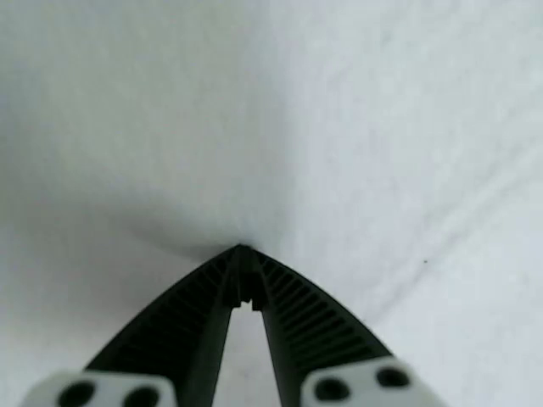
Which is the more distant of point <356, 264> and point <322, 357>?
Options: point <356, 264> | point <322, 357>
point <356, 264>

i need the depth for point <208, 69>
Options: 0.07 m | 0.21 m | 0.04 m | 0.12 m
0.12 m

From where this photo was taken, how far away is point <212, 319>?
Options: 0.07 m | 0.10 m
0.10 m

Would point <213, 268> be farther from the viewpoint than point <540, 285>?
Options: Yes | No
No

